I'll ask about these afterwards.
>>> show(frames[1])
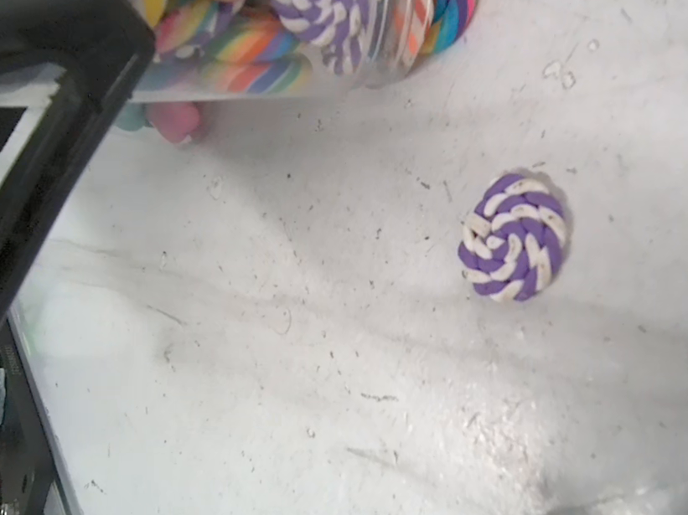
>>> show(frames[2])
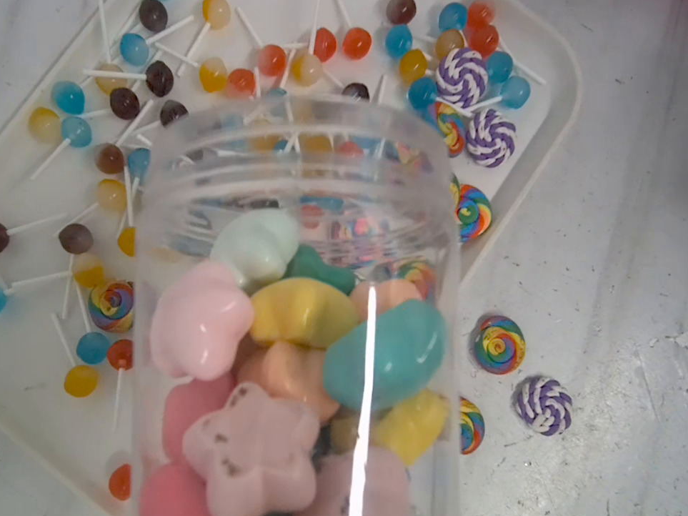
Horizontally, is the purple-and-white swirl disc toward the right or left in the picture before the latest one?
right
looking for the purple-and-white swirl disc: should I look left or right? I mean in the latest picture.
right
